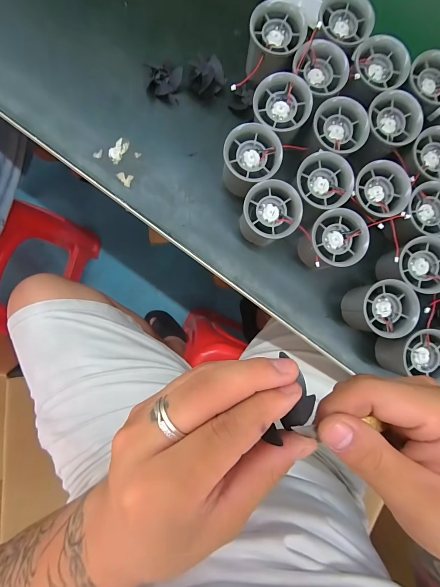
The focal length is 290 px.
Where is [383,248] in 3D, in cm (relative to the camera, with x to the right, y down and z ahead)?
(18.8, -5.2, 32.8)

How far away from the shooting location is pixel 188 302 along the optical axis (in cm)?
115.2

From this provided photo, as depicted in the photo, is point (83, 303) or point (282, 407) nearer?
point (282, 407)

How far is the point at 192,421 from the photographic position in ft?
0.427

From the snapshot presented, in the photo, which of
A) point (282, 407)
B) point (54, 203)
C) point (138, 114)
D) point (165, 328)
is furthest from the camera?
point (54, 203)

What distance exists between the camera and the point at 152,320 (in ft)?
2.944

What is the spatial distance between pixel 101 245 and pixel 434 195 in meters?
0.985

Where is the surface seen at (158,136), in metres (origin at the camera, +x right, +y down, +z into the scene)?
(-0.070, -0.176, 0.322)

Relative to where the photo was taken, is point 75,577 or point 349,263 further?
point 349,263

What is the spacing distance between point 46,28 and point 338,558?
1.992 feet

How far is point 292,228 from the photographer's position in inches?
10.90

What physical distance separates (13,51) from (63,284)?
32.9 cm

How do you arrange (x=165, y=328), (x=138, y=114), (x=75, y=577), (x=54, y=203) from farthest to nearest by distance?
(x=54, y=203) > (x=165, y=328) > (x=138, y=114) > (x=75, y=577)

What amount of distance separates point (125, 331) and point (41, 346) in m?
0.125

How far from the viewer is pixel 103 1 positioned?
32.2cm

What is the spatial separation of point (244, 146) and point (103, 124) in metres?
0.162

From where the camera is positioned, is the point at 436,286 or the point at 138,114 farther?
the point at 138,114

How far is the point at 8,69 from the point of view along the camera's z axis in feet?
1.009

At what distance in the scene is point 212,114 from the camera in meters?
0.326

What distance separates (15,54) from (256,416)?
1.421ft

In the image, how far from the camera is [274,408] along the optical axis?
0.131 metres

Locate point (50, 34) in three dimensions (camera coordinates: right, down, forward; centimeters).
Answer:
(-18.7, -28.6, 31.4)

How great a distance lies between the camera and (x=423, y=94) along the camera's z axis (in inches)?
11.75
